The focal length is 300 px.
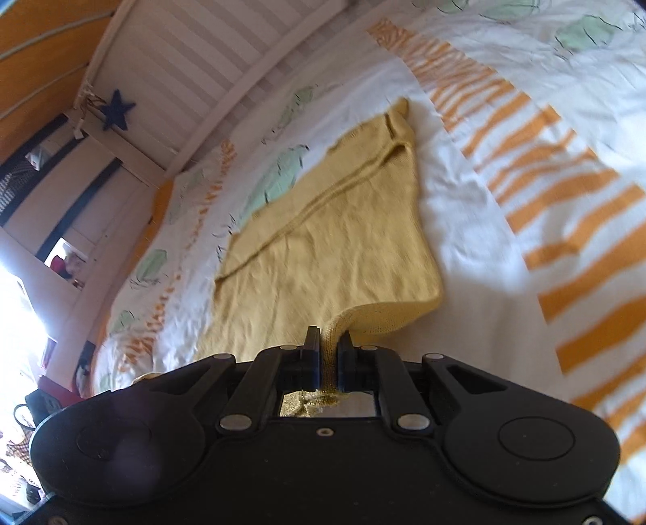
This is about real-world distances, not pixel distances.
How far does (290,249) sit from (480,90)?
0.31 m

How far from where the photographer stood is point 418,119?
1.122ft

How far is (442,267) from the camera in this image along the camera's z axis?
0.20m

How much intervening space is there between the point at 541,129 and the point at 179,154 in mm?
1605

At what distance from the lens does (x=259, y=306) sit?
36.6 cm

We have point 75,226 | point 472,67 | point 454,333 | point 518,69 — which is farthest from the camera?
point 75,226

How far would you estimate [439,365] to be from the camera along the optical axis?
3.18 inches

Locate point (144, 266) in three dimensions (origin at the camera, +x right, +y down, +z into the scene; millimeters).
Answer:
(-650, 13, 963)

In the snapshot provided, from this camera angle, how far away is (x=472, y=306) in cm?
16.7

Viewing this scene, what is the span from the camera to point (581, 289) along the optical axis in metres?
0.12

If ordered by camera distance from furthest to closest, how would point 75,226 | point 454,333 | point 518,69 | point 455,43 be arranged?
point 75,226 > point 455,43 > point 518,69 > point 454,333

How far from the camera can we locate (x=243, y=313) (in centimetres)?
39.5

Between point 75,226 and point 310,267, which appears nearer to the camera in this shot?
point 310,267

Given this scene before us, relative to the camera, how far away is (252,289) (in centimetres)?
41.5

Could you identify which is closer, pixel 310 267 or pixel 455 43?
pixel 310 267

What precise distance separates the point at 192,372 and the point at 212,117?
1468 mm

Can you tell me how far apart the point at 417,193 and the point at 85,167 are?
5.277 ft

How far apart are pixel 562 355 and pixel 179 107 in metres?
1.63

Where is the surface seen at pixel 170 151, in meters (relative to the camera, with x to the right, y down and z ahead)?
(-0.837, -0.610, 1.423)

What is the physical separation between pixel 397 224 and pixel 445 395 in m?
0.20

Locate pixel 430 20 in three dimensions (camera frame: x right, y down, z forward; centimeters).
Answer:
(27.7, -63.0, 55.4)

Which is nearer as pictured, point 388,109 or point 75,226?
point 388,109

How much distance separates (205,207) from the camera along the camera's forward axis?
3.447 ft
